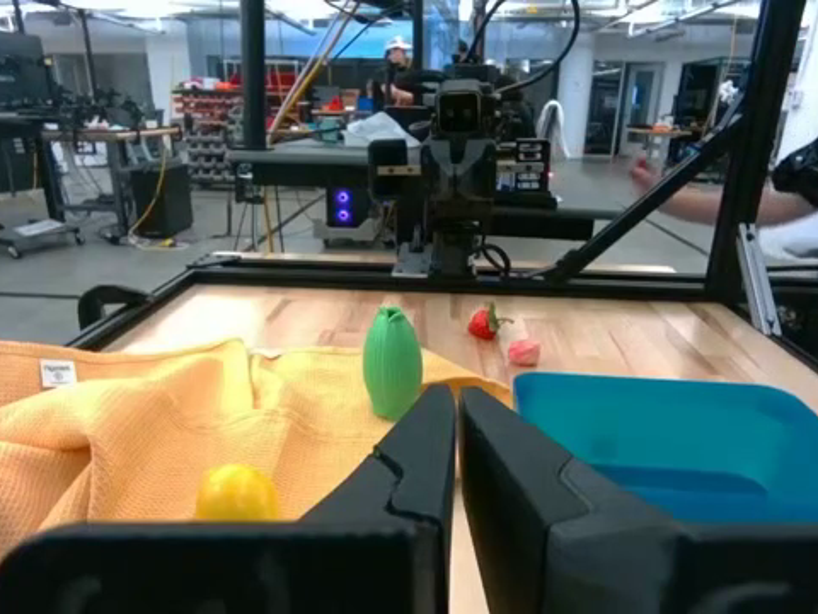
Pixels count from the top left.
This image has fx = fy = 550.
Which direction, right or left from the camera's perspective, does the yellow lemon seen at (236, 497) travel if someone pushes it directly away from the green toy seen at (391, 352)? left
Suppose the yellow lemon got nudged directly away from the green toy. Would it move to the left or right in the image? left
